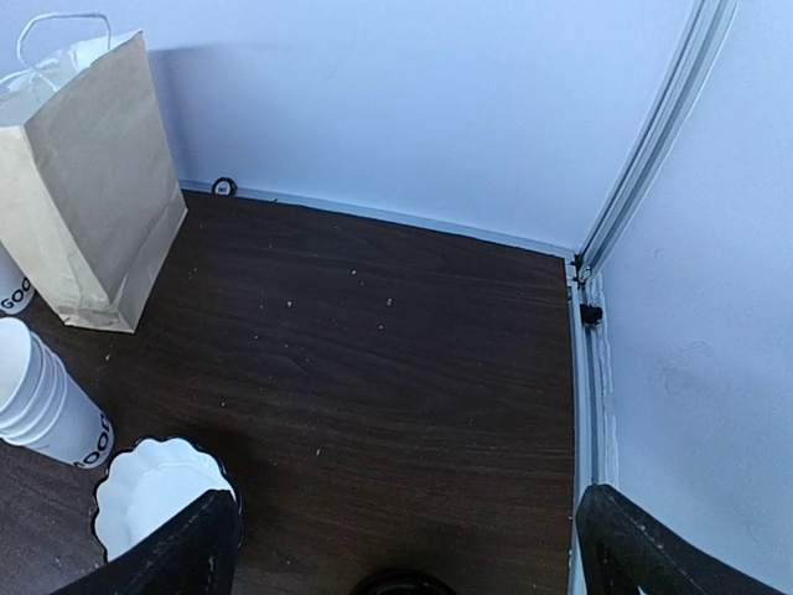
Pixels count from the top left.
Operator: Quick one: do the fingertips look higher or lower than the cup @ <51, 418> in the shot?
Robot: lower
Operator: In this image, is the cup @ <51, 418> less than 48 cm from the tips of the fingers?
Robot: yes
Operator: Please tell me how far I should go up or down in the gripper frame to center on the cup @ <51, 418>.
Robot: down by 10.4 cm
